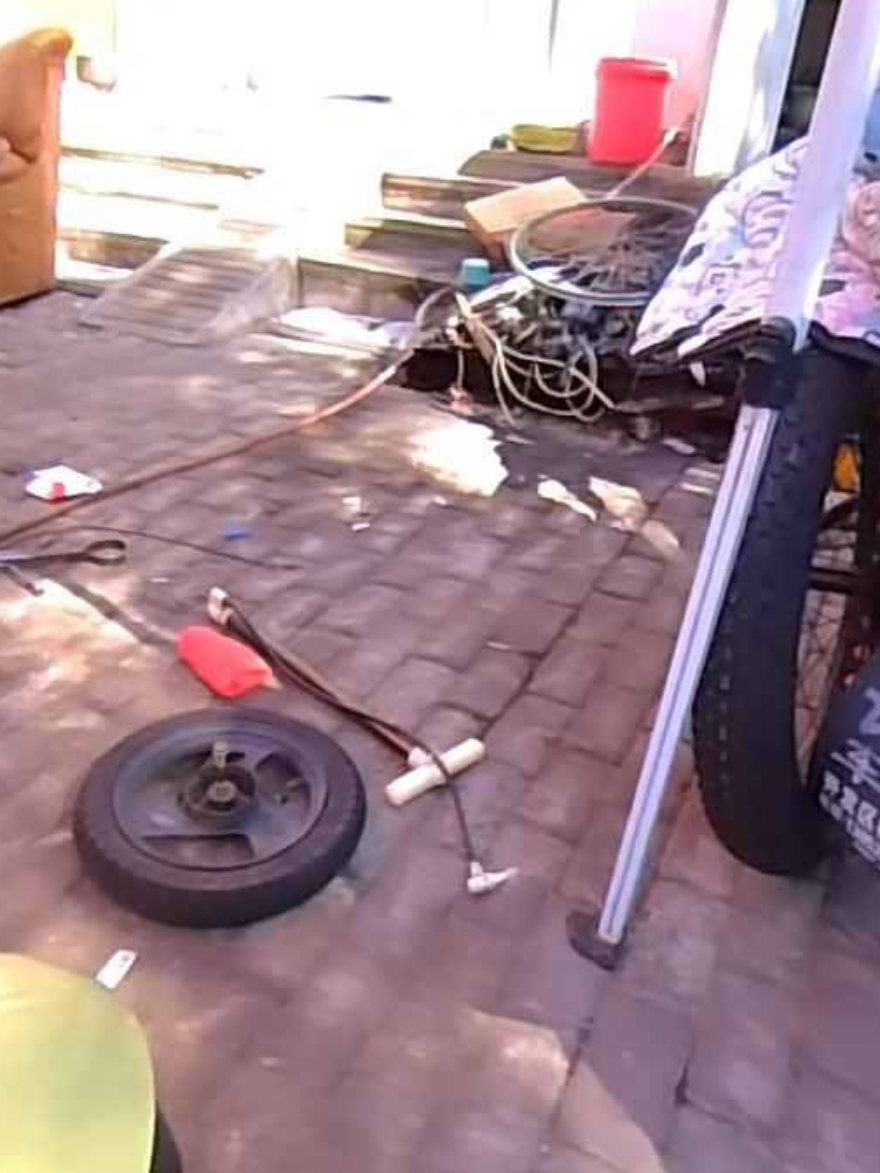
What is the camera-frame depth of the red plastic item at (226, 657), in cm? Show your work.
Opposite edges: (187, 626), (252, 692)
True size parallel to the image plane ~ 15.1 cm
Apparent size = sqrt((252 - 187)**2 + (692 - 626)**2) = 93 px
Focal length ~ 990 px
Depth = focal length * true size / apparent size = 990 * 15.1 / 93 = 160.7 cm
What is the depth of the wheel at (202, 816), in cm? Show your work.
Opposite edges: (72, 816), (367, 816)
True size parallel to the image plane ~ 37.9 cm
Apparent size = 367 - 72 = 295 px
Depth = focal length * true size / apparent size = 990 * 37.9 / 295 = 127.2 cm
